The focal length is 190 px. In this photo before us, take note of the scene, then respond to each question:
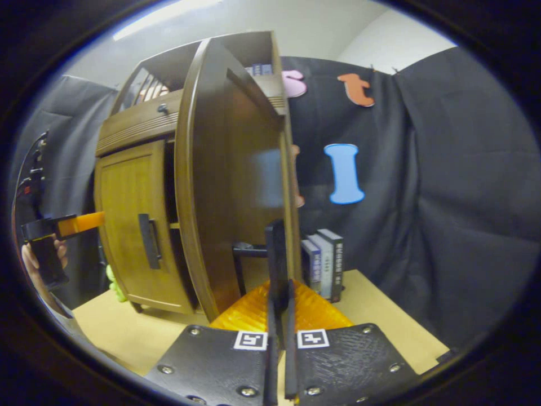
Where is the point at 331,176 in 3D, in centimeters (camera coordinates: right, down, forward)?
(26.9, -13.6, 75.7)

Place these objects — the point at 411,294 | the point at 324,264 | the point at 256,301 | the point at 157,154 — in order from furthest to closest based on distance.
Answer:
1. the point at 411,294
2. the point at 324,264
3. the point at 157,154
4. the point at 256,301

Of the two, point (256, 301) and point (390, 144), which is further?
point (390, 144)

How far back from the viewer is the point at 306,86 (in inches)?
29.45

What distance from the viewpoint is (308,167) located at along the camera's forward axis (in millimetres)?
763

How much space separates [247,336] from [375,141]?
95.3cm

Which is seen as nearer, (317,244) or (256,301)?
(256,301)

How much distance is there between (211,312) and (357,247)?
0.819 meters

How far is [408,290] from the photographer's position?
70.1cm

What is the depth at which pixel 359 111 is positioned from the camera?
0.737 m

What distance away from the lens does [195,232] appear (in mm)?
97

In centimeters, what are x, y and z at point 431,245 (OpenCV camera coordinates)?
(79.6, 23.4, 60.4)

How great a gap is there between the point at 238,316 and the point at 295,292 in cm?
4.5

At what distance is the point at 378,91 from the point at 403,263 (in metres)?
1.140

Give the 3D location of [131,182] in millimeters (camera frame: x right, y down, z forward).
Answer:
(-210, -36, 210)

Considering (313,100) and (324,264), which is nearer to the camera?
(324,264)

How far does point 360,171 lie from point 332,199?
0.205 metres

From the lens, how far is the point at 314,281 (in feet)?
1.454

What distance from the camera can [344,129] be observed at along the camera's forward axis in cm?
74.5

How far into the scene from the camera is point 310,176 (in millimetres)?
764

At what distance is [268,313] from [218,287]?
4.2cm

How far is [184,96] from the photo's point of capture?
3.30 inches

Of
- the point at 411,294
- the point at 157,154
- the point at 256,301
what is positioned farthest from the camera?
the point at 411,294
